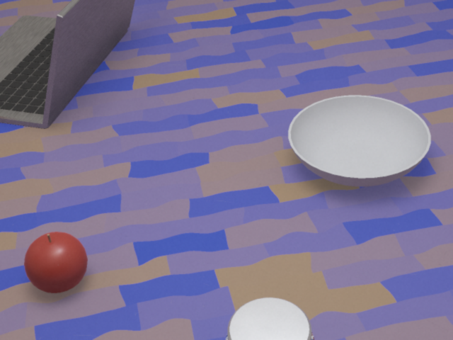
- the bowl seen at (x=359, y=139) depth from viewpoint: 975 mm.
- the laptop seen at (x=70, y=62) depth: 1020 mm.
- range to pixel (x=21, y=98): 1090 mm.
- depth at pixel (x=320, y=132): 975 mm.
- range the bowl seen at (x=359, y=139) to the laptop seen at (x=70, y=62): 411 mm.
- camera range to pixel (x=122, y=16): 1190 mm.
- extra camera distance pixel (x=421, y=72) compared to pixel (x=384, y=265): 304 mm.
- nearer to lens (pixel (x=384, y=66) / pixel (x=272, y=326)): Pixel (x=272, y=326).
